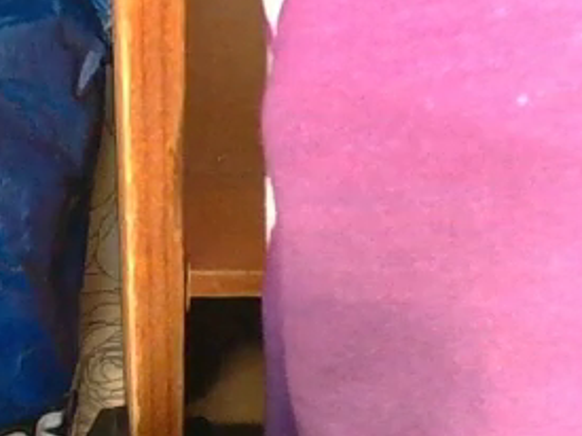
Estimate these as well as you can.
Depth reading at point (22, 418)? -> 124 mm
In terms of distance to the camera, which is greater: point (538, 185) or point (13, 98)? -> point (13, 98)
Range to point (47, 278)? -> 124 mm
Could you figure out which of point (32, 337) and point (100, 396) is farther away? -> point (100, 396)
